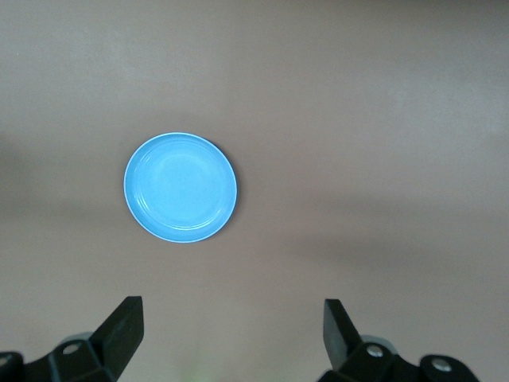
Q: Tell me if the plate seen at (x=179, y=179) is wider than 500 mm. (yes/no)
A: no
